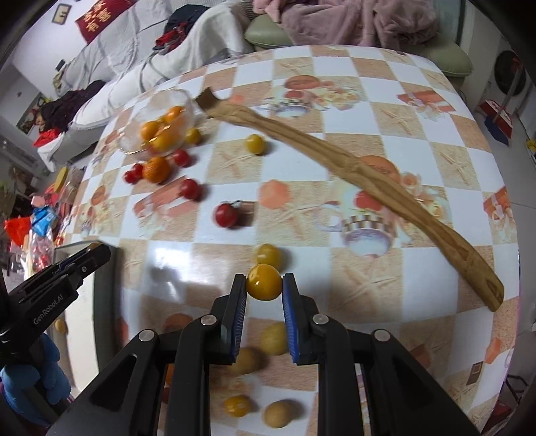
Q1. If this photo were rotated 90 degrees counterclockwise, would the bowl seen at (157, 105) end up nearer the bottom or top?
A1. Bottom

Q2. After turning the picture upside down, would the wooden back scratcher end up nearer the top edge than the small yellow tomato seen at (265, 282)?
A2. No

Q3. First claim: the red tomato seen at (226, 215) is not nearer the camera than the small yellow tomato seen at (265, 282). Second claim: the small yellow tomato seen at (265, 282) is not nearer the camera than the red tomato seen at (226, 215). Which is accurate, the second claim or the first claim?
A3. The first claim

Q4. To move the wooden back scratcher onto the spot of the red tomato seen at (226, 215) by the shortest path, which way does it go in the image, right or left?
A4. Left

Q5. Poking the red tomato seen at (226, 215) so it drifts toward the wooden back scratcher: right or left side, as the camera sees it?
A5. Left

